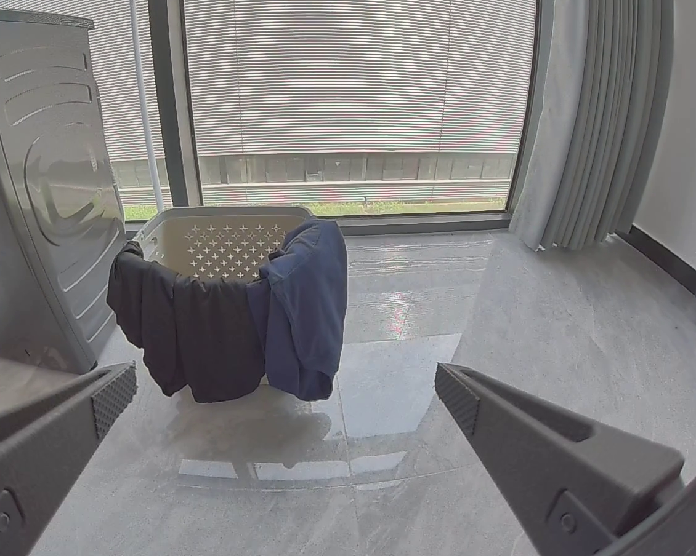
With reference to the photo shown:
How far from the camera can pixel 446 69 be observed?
108.1 cm

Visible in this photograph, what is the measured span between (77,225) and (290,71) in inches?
34.40

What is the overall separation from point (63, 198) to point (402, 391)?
2.921 ft

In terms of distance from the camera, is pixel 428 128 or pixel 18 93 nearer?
pixel 18 93

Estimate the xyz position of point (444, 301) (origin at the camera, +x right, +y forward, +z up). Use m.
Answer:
(0.309, 1.051, -0.081)

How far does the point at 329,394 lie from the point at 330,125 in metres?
0.943

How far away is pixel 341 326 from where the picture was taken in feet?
2.085

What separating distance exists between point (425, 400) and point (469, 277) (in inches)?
21.89

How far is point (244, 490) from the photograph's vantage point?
546mm

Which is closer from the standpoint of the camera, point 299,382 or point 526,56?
point 299,382

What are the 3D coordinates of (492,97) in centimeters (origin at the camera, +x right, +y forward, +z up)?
(64.5, 118.9, 71.9)

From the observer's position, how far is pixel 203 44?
0.842 m

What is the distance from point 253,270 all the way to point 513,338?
76.8cm

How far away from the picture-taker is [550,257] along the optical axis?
4.290ft

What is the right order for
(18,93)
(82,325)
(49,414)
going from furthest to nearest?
(82,325) > (18,93) > (49,414)

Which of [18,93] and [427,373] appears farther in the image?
[427,373]

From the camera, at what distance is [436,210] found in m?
1.488

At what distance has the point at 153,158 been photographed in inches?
38.10

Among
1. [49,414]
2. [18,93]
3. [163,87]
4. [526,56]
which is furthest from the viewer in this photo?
[526,56]

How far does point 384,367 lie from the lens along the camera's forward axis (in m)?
0.829

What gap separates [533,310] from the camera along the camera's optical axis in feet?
3.389

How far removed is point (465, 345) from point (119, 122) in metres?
1.413

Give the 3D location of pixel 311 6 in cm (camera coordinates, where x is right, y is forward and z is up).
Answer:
(-8.2, 84.3, 91.9)
